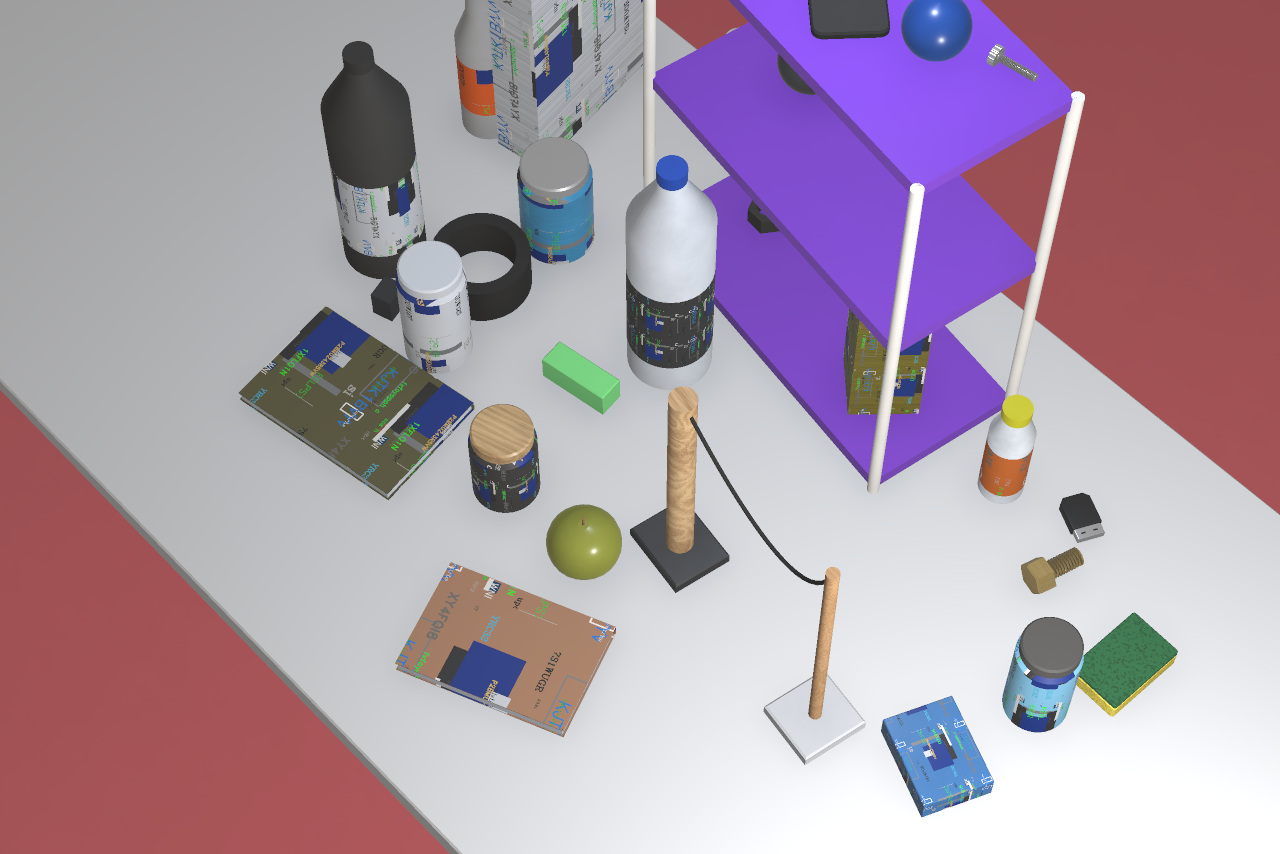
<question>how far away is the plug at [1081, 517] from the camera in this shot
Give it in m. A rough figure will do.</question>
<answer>Approximately 2.5 m.</answer>
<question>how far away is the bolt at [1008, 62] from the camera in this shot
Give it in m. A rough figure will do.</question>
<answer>Approximately 2.2 m.</answer>
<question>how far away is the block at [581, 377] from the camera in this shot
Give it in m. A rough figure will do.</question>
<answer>Approximately 2.6 m.</answer>
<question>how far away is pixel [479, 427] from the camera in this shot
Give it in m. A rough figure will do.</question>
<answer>Approximately 2.5 m.</answer>
